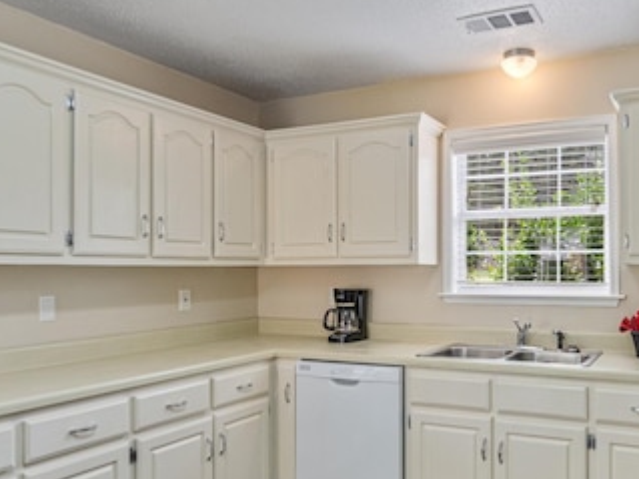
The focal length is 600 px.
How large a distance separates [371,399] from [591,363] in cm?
108

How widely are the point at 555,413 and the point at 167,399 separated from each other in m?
1.68

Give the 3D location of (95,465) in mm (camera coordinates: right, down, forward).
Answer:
(-818, 853, 2412)

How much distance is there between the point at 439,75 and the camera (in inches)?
138

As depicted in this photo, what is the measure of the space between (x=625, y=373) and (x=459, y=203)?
149cm

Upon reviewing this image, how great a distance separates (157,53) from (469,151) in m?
1.79

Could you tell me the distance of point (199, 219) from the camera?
3377mm

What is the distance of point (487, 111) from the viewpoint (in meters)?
3.38

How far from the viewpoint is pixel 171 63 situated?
11.7ft

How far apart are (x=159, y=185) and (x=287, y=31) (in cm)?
99

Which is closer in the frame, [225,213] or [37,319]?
[37,319]

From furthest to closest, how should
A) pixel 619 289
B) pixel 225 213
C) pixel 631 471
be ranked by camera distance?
pixel 225 213
pixel 619 289
pixel 631 471

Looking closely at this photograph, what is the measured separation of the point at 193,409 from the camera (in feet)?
9.24

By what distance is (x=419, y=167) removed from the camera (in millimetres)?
3282

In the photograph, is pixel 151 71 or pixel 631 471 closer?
pixel 631 471

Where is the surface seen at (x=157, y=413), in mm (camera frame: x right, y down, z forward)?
(-657, 734, 2656)

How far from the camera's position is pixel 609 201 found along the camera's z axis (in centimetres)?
300

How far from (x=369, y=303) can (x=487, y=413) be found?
49.2 inches

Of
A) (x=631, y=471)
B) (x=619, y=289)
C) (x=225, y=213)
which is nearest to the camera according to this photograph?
(x=631, y=471)

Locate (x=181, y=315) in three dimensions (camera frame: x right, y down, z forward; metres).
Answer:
(-0.77, 0.44, 3.65)

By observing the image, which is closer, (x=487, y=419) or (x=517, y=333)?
(x=487, y=419)

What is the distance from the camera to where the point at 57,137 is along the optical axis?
8.88ft

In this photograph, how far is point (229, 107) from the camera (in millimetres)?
4099
